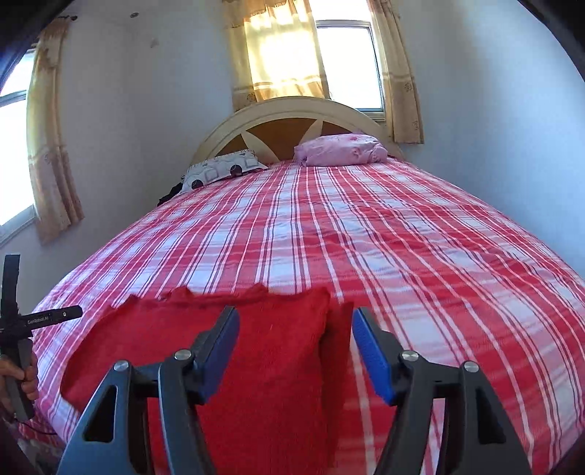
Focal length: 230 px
point-to-point distance the spot at x=393, y=92–the spot at x=404, y=151 (cm): 51
point-to-point distance the spot at x=354, y=102–the spot at x=274, y=266 (cm): 182
point-to-point distance the spot at x=309, y=436–the spot at x=396, y=141 (cm): 191
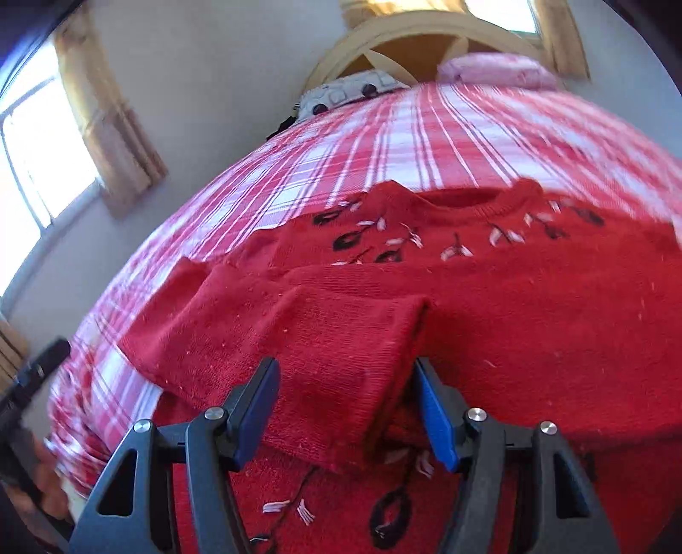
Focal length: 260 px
point-to-point distance the spot at x=403, y=79–the spot at x=392, y=442 (cm): 182
point-to-point distance the spot at x=409, y=365–the spot at x=127, y=372 (cm): 30
point-to-point distance the spot at x=347, y=408–the spot at x=506, y=144 (cm): 40
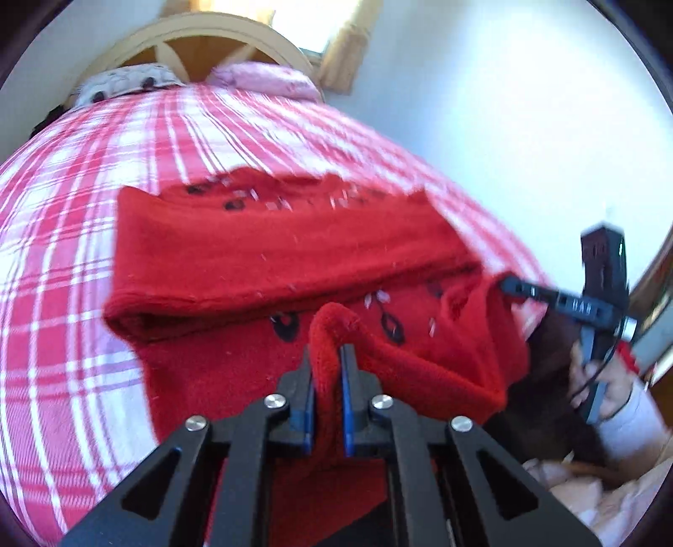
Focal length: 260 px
point-to-point distance the spot at x=381, y=212–the spot at x=359, y=393 (cm): 26
point-to-point distance the spot at x=210, y=293–the spot at x=306, y=273 (cm): 7
point-to-point distance the spot at x=378, y=155–the spot at x=160, y=304 (cm): 69
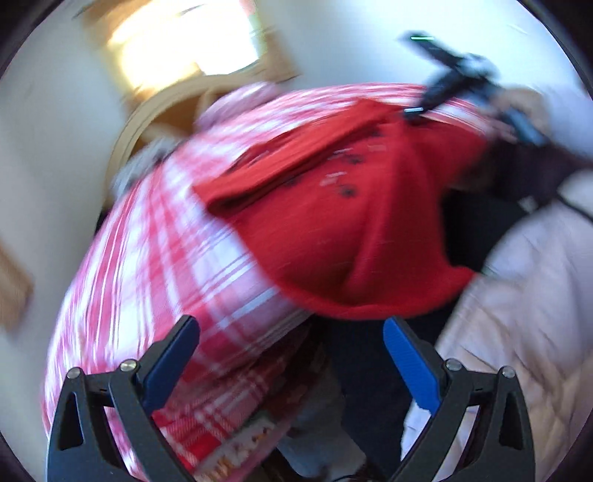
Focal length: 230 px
point-to-point distance the spot at x=139, y=97–the spot at x=165, y=228 (cm): 185
point-to-point distance the spot at x=275, y=133–the spot at x=406, y=340 (cm): 58
point-to-point distance the spot at x=259, y=239–the spot at x=141, y=137 (cm): 196
